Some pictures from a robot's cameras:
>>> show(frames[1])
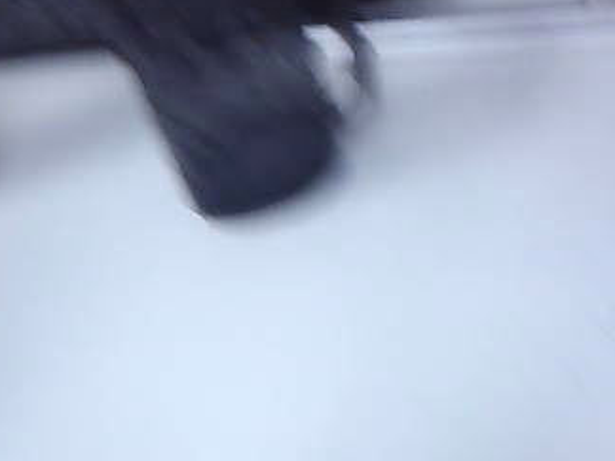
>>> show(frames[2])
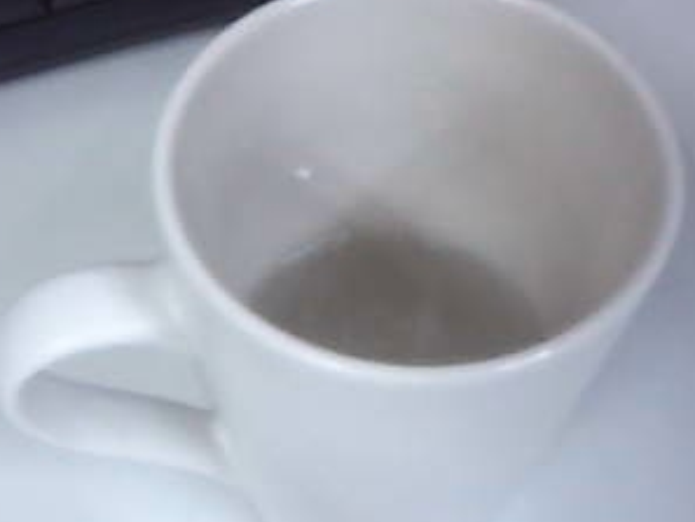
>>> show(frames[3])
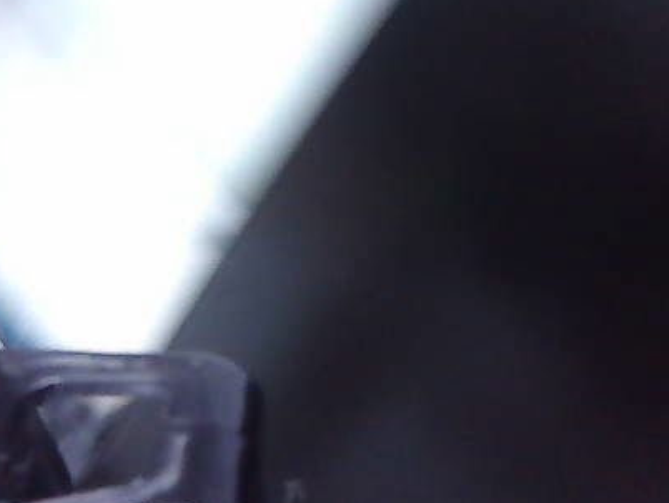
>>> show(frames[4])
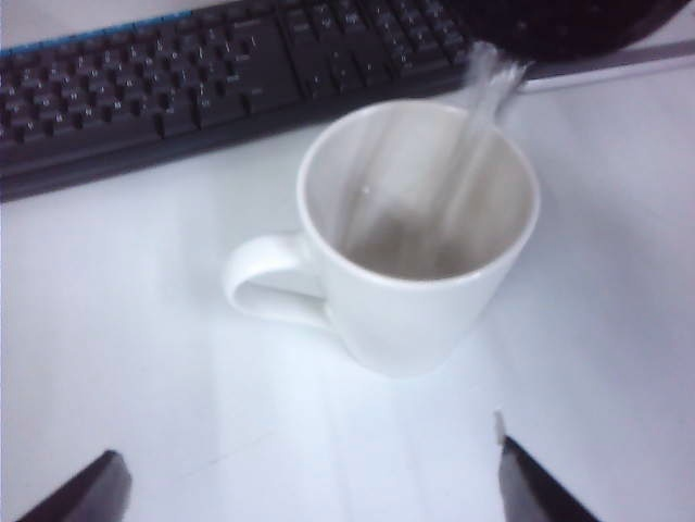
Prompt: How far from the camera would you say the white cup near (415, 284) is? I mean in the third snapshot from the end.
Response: around 10.3 inches

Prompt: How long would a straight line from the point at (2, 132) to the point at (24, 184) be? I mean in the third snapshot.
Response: around 1.7 inches

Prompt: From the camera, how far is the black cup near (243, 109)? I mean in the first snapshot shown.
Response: around 13.5 inches

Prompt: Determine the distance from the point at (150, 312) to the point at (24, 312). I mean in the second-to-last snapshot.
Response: around 3.5 inches

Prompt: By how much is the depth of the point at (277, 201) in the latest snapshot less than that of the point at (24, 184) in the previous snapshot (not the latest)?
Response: 11.0 inches

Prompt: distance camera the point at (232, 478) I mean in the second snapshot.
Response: around 9.8 inches

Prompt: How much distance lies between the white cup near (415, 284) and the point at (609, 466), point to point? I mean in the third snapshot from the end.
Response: around 2.8 inches

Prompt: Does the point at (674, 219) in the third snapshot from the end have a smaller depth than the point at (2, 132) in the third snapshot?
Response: yes

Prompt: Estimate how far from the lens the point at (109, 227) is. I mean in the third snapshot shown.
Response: around 22.6 inches

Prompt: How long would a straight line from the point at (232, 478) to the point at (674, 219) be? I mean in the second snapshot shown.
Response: around 4.9 inches

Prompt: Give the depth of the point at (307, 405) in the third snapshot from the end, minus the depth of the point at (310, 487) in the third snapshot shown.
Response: -4.6 inches

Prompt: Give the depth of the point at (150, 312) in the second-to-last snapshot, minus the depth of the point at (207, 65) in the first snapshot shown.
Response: 9.4 inches

